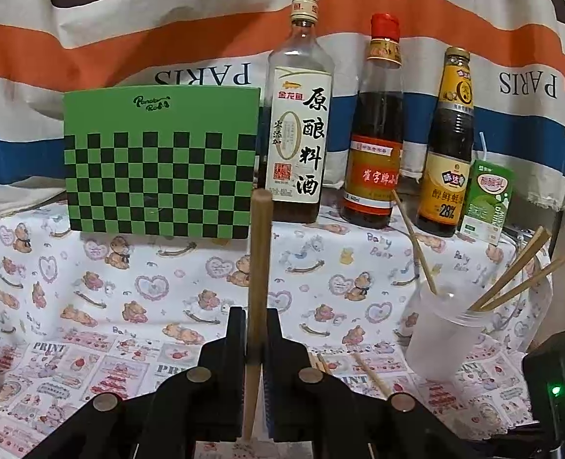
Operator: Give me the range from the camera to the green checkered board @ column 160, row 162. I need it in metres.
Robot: 0.227 m
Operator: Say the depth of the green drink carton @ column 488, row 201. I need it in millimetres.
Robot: 344 mm
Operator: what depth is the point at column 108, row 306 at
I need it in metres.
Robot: 0.284 m
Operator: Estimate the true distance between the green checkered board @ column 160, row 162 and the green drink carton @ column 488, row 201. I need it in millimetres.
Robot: 403 mm
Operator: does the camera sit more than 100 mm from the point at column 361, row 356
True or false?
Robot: true
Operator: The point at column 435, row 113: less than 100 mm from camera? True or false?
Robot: false
